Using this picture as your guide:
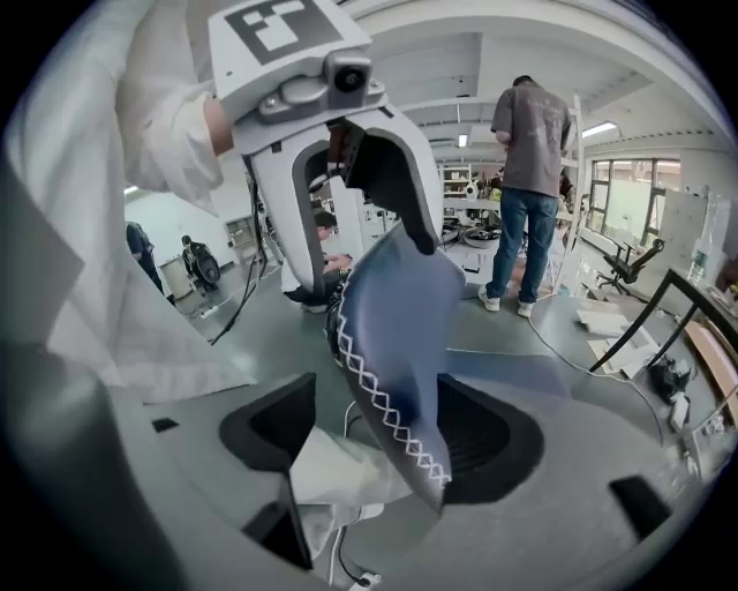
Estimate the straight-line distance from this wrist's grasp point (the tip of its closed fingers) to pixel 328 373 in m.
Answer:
1.011

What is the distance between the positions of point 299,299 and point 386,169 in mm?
1465

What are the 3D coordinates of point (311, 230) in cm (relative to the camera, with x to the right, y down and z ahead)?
(-3.9, -3.9, 10.8)

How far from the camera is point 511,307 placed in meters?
1.192

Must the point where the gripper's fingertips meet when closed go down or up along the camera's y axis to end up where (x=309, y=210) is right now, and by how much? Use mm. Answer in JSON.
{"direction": "up", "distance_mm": 106}

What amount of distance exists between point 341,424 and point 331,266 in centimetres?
111.4

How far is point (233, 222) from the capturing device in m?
3.603

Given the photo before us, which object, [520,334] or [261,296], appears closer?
[520,334]

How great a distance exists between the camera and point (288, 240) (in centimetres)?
10.4

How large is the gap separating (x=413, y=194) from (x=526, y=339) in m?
1.361

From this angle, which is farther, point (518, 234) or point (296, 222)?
point (518, 234)

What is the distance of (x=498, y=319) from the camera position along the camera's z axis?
1.133 m

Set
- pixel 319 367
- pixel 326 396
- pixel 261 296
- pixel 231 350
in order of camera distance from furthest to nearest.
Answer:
pixel 261 296 > pixel 231 350 > pixel 319 367 > pixel 326 396

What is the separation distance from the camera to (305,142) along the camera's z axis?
98 mm

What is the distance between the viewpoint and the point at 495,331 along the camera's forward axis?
105.0 centimetres

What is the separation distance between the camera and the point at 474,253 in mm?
1396

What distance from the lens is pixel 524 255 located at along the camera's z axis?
1.306m

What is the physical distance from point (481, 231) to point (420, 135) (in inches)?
67.09

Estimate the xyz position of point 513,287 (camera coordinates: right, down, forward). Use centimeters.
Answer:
(135.3, -1.5, 138.2)

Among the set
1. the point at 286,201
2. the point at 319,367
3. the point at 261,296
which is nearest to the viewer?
the point at 286,201

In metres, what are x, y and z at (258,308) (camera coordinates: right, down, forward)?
(-1.317, 0.225, 1.827)

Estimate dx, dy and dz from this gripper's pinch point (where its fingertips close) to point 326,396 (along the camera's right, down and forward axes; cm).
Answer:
(-23.6, 53.4, 74.5)

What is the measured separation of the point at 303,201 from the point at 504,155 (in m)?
1.759

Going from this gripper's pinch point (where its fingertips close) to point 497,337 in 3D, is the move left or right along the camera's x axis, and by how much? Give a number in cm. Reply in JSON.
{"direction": "right", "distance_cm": 86.5}

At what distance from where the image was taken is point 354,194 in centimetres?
167.5

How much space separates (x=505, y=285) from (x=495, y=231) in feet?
1.887

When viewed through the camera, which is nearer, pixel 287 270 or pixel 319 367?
pixel 319 367
